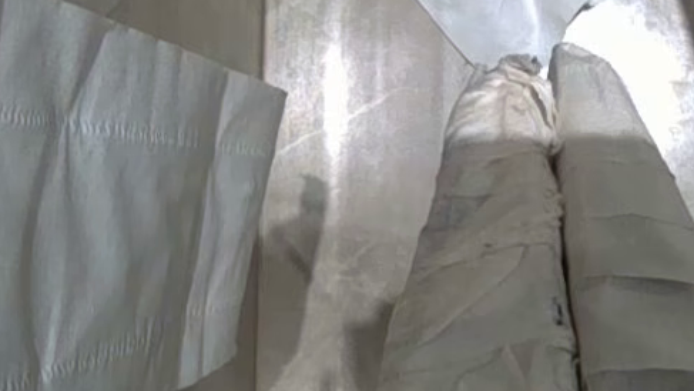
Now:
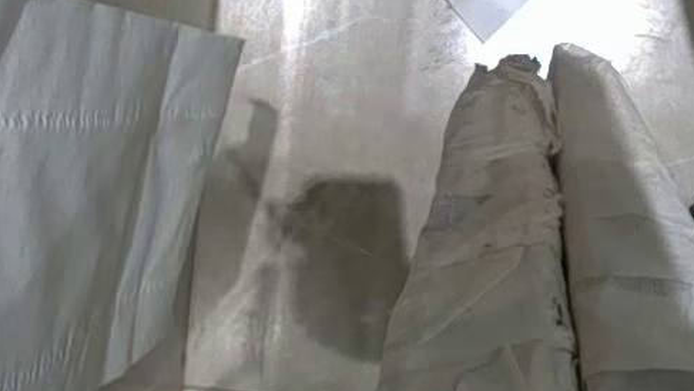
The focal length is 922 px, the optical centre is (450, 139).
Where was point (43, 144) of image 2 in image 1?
[123, 151]
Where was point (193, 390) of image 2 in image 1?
out of view
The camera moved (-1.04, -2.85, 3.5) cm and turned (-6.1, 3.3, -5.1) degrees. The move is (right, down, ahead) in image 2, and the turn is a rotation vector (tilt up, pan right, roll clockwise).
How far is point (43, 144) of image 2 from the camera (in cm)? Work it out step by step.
Match in image 1: (123, 151)
Lens distortion: small
Without the rotation = (123, 151) rotated by (6.1, -3.3, 5.1) degrees = (64, 19)
Disparity in y = 19 − 144 = -125 px
Pixels from centre = 19 − 139 = -120 px
Depth = (focal length × move down − pixels from centre × move ahead) / disparity = (922 × (-2.85) − (-120) × 3.5) / (-125) = (-2627.7 − (-420)) / (-125) = -2207.7 / (-125) = 17.7 cm
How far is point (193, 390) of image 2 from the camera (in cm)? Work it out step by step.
Match in image 1: out of view, so can't triangulate
Depth by eye ≈ 58.1 cm
